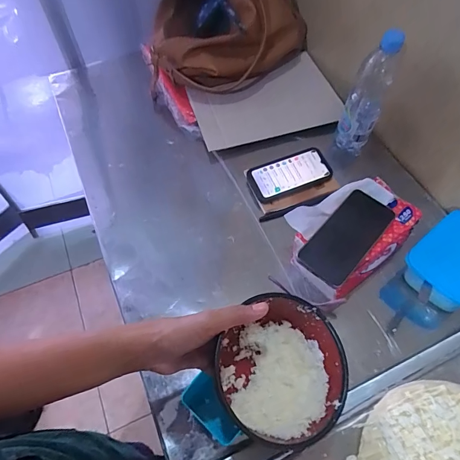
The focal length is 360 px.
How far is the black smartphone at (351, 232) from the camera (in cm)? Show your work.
Edges: (376, 199), (314, 275)
True size across the line of sight ≈ 14.9 cm
Size in the image = √((376 − 314)² + (275 − 199)²) = 98 px
Depth = focal length × true size ÷ size in the image = 360 × 14.9 ÷ 98 = 54.7 cm
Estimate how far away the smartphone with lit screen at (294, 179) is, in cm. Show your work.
Edges: (252, 189), (326, 160)
True size across the line of sight ≈ 15.4 cm
Size in the image = √((326 − 252)² + (189 − 160)²) = 79 px
Depth = focal length × true size ÷ size in the image = 360 × 15.4 ÷ 79 = 70.2 cm
